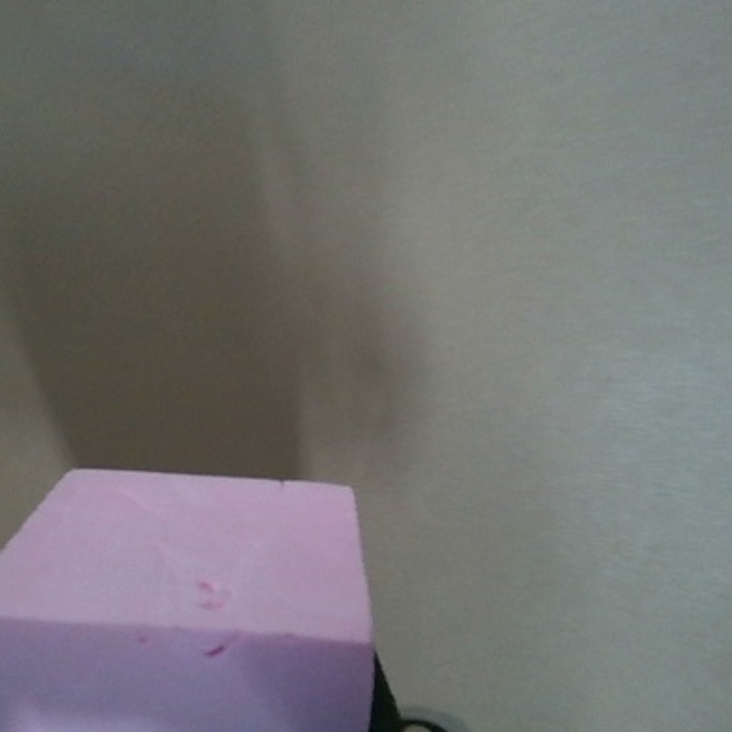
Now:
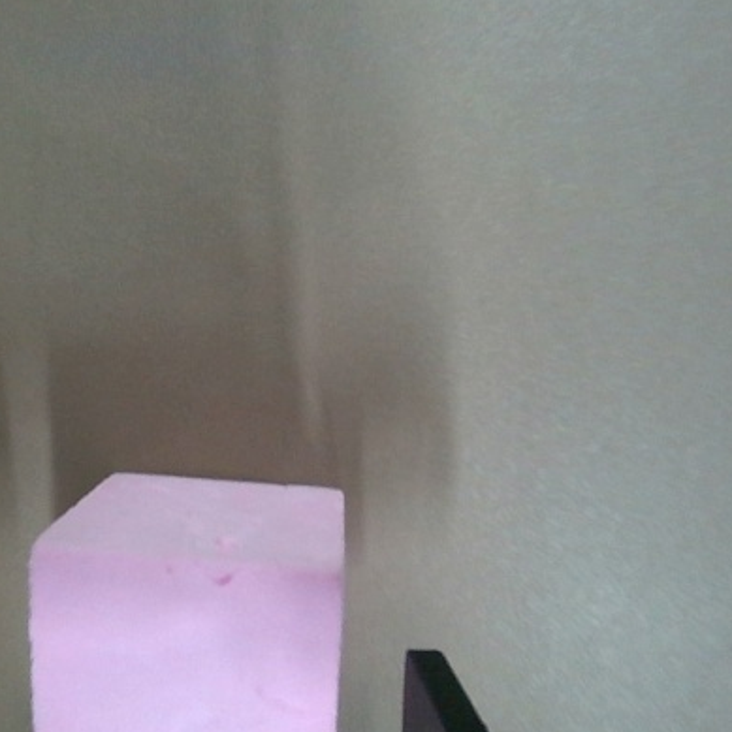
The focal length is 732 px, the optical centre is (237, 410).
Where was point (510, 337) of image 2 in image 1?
[399, 135]
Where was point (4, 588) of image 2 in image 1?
[1, 463]
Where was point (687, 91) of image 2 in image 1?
out of view
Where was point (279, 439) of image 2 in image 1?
[206, 279]
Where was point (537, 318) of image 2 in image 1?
[421, 110]
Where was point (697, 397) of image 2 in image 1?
[592, 157]
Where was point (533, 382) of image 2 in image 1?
[429, 175]
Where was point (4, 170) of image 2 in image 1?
out of view
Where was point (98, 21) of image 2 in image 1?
out of view
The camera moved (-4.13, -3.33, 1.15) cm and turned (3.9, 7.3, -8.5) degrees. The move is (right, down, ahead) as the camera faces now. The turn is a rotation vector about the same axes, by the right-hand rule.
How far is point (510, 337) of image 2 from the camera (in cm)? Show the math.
In image 1: (399, 135)
Lens distortion: small
Without the rotation = (399, 135) rotated by (-3.9, -7.3, 8.5) degrees = (335, 215)
Disparity in x = 335 − 510 = -175 px
Pixels from centre = 335 − 237 = 98 px
Depth = (focal length × move right − pixels from centre × move ahead) / disparity = (732 × (-4.13) − 98 × 1.15) / (-175) = (-3023.16 − 112.7) / (-175) = -3135.86 / (-175) = 17.9 cm
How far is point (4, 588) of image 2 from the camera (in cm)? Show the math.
In image 1: (1, 463)
Lens distortion: small
Without the rotation = (1, 463) rotated by (-3.9, -7.3, 8.5) degrees = (-118, 473)
Disparity in x = -118 − 4 = -122 px
Pixels from centre = -118 − 237 = -355 px
Depth = (focal length × move right − pixels from centre × move ahead) / disparity = (732 × (-4.13) − (-355) × 1.15) / (-122) = (-3023.16 − (-408.25)) / (-122) = -2614.91 / (-122) = 21.4 cm
